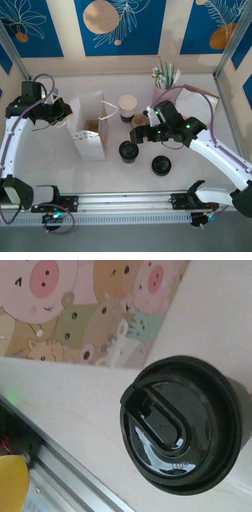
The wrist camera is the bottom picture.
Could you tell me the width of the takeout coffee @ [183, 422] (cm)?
Probably around 8.2 cm.

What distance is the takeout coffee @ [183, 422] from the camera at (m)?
It's roughly 0.175 m from the lens.

